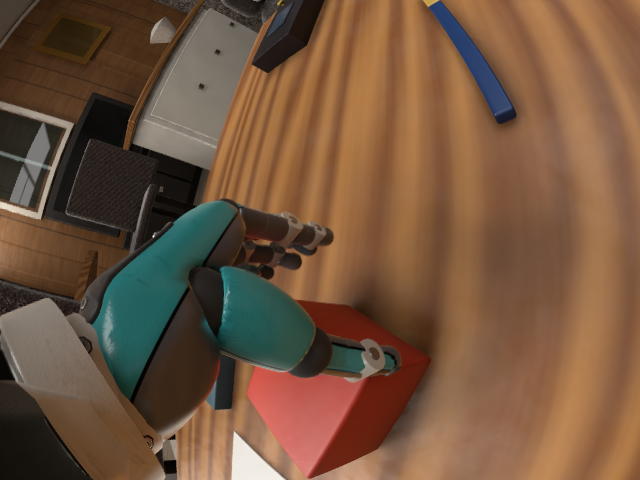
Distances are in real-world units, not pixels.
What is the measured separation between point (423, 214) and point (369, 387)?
0.325 ft

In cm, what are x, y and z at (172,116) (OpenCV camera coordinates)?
(-94.8, -79.4, 152.4)

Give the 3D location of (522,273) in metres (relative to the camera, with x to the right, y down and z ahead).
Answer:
(0.092, 0.015, 0.104)

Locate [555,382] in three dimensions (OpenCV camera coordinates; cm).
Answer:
(10.0, 6.0, 7.9)

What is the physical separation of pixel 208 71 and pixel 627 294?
7.363ft

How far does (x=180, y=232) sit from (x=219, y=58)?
2283mm

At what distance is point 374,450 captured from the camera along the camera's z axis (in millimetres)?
129

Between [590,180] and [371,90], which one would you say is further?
[371,90]

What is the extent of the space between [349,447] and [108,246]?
283.9 cm

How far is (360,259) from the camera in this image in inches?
7.11

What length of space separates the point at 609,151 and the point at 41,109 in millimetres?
3450

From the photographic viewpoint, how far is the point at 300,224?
0.372 ft

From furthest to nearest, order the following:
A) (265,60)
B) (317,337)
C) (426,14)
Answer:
(265,60), (426,14), (317,337)

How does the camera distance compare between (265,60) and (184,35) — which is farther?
(184,35)

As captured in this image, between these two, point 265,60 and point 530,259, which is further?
point 265,60

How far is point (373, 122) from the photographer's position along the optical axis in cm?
19.9

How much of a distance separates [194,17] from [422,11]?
7.754 ft

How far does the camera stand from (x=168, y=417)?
0.125 feet

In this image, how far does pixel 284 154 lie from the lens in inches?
11.43

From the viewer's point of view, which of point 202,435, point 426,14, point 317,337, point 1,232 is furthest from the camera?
point 1,232

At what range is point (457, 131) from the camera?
14.4cm

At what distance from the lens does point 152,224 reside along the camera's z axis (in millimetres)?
2067

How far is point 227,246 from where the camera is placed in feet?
0.227
